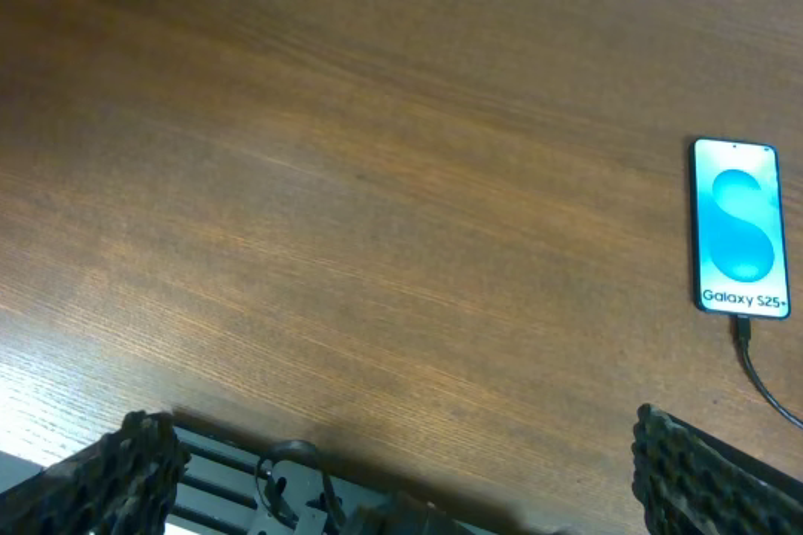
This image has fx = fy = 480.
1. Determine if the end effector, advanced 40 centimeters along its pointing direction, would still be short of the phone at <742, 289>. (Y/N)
N.
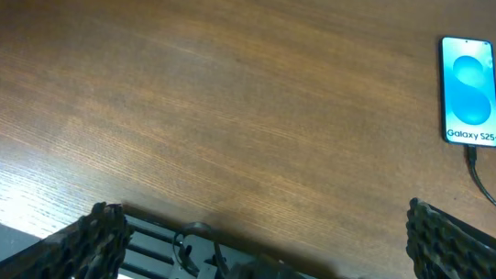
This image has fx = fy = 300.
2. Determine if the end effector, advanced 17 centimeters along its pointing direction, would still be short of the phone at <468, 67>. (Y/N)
Y.
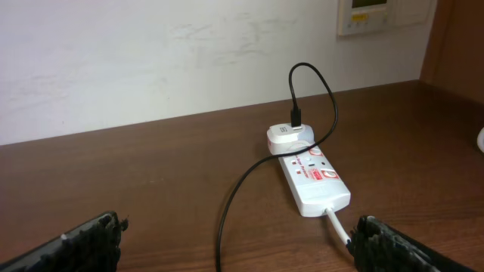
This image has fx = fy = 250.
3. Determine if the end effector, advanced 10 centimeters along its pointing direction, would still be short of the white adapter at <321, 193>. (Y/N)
Y.
